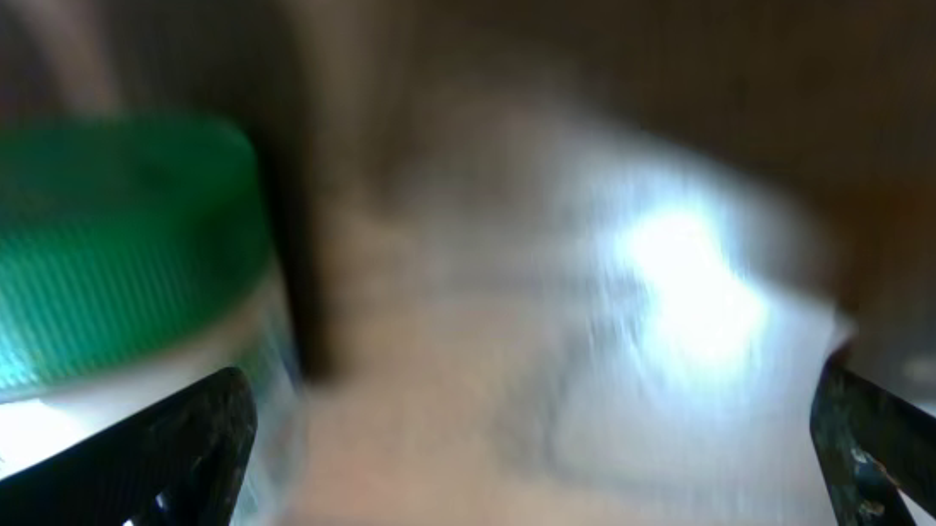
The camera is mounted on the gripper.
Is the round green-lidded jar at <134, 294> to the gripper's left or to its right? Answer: left
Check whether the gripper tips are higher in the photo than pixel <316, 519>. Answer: yes
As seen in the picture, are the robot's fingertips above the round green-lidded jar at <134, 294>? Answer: no
